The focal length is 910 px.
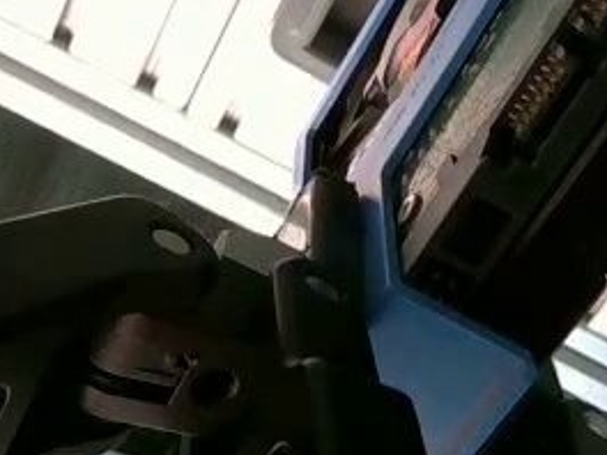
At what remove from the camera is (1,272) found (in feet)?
0.32

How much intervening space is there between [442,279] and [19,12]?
0.33 meters

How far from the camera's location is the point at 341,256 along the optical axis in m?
0.14

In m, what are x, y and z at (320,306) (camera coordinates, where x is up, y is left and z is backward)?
(-0.010, -0.002, -0.116)

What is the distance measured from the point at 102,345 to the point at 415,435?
0.127 ft

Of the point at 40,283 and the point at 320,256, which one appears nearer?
the point at 40,283

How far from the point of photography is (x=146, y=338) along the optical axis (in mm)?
109

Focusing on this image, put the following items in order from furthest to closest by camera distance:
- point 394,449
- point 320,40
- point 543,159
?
point 320,40
point 543,159
point 394,449

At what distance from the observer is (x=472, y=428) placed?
13.3cm

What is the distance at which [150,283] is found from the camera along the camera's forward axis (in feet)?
0.35

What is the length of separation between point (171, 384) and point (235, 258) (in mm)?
20

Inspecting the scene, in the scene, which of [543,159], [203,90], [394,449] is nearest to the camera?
[394,449]

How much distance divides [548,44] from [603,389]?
1.252 feet

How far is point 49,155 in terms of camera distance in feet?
4.30

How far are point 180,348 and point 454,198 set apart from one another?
44 mm

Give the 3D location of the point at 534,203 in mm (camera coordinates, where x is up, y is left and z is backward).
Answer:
(3, -32, -124)

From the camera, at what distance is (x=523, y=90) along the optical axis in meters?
0.12

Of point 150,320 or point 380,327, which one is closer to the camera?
point 150,320

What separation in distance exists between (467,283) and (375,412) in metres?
0.04

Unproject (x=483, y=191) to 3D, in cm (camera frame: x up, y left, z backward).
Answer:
(0.5, -2.5, -12.5)

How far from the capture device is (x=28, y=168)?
1321 mm

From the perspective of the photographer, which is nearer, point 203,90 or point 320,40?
point 320,40

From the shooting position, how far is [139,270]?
10.7 centimetres
